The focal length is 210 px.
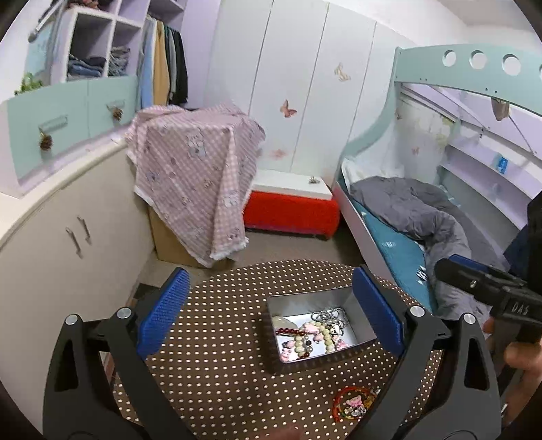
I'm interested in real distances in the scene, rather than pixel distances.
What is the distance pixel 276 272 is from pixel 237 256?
993 millimetres

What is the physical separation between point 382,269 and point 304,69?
4.413 feet

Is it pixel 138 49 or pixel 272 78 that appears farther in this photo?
pixel 272 78

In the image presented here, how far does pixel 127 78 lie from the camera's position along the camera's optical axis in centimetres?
62.9

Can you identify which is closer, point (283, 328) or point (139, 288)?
point (283, 328)

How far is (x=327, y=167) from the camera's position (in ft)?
5.32

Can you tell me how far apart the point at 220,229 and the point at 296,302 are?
681 mm

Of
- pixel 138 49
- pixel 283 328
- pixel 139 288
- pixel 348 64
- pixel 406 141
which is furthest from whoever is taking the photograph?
pixel 406 141

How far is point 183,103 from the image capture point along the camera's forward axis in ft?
3.78

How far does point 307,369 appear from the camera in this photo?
22.6 centimetres

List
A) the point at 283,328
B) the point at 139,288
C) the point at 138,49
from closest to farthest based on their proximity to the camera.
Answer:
the point at 283,328, the point at 138,49, the point at 139,288

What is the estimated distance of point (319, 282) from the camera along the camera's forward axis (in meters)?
0.37

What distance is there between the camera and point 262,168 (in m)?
1.61

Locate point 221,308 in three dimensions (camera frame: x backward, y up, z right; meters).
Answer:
(-0.295, -0.133, -0.074)

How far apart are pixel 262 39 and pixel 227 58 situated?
27.7 centimetres

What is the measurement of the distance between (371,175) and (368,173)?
0.077ft

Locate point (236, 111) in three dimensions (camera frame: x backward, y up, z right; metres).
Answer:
(-1.195, 0.674, -0.213)

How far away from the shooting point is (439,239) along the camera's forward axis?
0.85 metres

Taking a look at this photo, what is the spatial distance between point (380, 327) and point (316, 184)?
4.928 ft

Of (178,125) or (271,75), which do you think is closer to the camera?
(178,125)

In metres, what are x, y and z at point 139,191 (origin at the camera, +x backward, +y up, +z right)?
(-0.833, 0.123, -0.601)

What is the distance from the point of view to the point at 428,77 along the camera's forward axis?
0.80 metres

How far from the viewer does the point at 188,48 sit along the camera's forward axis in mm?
989
